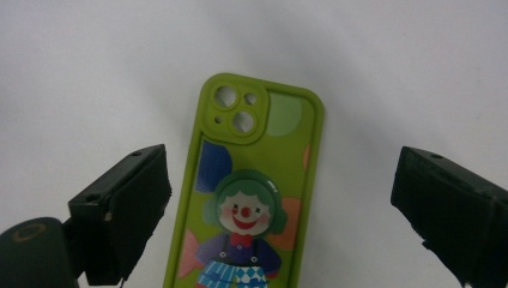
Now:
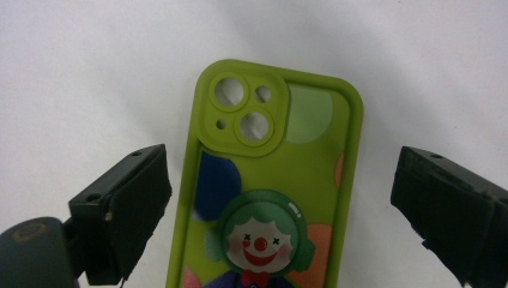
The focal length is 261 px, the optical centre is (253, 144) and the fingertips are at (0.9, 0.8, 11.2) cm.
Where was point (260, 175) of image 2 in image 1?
[246, 159]
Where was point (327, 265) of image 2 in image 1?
[297, 230]
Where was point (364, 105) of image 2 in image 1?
[326, 109]
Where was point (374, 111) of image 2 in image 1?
[334, 114]
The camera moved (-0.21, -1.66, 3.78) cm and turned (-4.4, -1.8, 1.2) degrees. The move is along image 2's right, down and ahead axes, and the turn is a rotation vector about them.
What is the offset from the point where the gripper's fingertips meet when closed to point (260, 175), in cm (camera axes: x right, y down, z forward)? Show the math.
Same point in image 1: (246, 159)
Lens distortion: small
Without the rotation = (246, 159) rotated by (4.4, 1.8, -1.2) degrees = (254, 139)
Shift in y = 139 − 175 = -36 px
Pixels from centre = 139 − 144 = -5 px
Depth = (focal length × move down − pixels from centre × move ahead) ÷ shift = (261 × (-1.66) − (-5) × 3.78) ÷ (-36) = (-433.26 − (-18.9)) ÷ (-36) = -414.36 ÷ (-36) = 11.5 cm
Right of the camera = (x − centre x) × depth ÷ focal length = (260 − 253) × 11.5 ÷ 261 = 0.3 cm
Down from the camera = (y − centre y) × depth ÷ focal length = (175 − 144) × 11.5 ÷ 261 = 1.4 cm
From the fingertips = (right, down, depth) − fingertips = (0.3, 1.4, 11.5) − (0.9, 0.8, 11.2) = (-0.6, 0.6, 0.3) cm
Between the fingers? yes
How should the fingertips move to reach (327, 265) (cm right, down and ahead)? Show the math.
Same point in image 1: (297, 230)
Lens distortion: small
Without the rotation = (297, 230) rotated by (4.4, 1.8, -1.2) degrees = (306, 208)
Shift in y = 208 − 265 = -57 px
Pixels from centre = 208 − 144 = 64 px
Depth = (focal length × move down − pixels from centre × move ahead) ÷ shift = (261 × (-1.66) − 64 × 3.78) ÷ (-57) = (-433.26 − 241.92) ÷ (-57) = -675.18 ÷ (-57) = 11.8 cm
Right of the camera = (x − centre x) × depth ÷ focal length = (327 − 253) × 11.8 ÷ 261 = 3.3 cm
Down from the camera = (y − centre y) × depth ÷ focal length = (265 − 144) × 11.8 ÷ 261 = 5.5 cm
From the fingertips = (right, down, depth) − fingertips = (3.3, 5.5, 11.8) − (0.9, 0.8, 11.2) = (2.4, 4.7, 0.6) cm
Between the fingers? no
